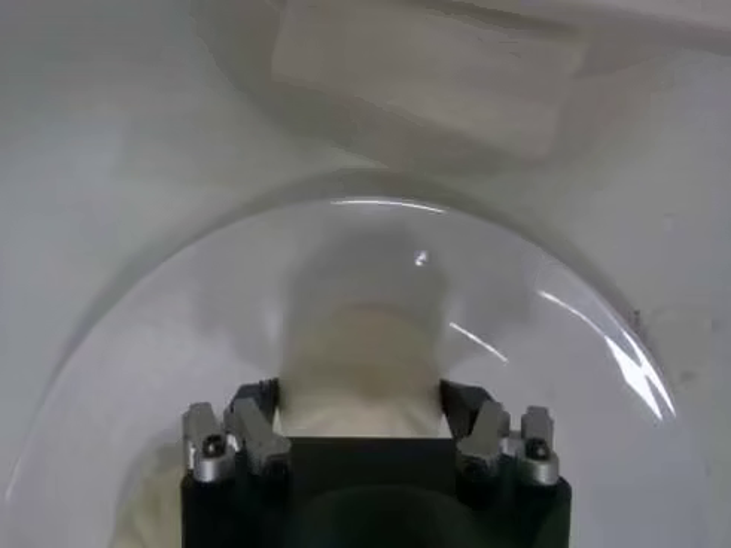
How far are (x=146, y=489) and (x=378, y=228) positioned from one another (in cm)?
16.4

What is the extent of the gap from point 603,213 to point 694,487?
0.146 metres

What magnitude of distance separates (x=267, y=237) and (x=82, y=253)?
0.099m

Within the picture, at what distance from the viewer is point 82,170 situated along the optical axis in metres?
0.250

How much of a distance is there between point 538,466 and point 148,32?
11.15 inches

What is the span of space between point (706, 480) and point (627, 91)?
21.5cm

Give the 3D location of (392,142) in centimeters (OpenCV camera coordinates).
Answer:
(1.4, -7.2, 27.2)

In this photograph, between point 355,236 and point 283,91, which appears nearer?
point 355,236

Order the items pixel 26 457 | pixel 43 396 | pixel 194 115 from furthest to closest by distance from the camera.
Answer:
pixel 194 115 > pixel 43 396 > pixel 26 457

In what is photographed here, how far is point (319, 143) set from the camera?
0.877ft

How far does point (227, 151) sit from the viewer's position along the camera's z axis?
261 mm

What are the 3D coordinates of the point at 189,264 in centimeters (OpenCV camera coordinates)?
(-8.3, -0.5, 22.7)

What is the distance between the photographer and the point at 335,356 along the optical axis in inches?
9.33

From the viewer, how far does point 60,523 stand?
21.1cm

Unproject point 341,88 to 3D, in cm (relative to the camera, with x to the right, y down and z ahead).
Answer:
(-1.4, -10.2, 27.3)

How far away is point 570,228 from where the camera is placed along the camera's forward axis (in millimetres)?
276

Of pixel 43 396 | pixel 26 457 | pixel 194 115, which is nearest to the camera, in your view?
pixel 26 457

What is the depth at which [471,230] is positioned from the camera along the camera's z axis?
0.821ft

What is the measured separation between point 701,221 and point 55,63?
36.7 cm

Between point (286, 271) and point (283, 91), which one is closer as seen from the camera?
point (286, 271)

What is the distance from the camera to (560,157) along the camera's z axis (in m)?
0.282

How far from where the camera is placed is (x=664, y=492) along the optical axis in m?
0.252

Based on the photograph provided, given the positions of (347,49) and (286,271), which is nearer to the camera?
(286,271)
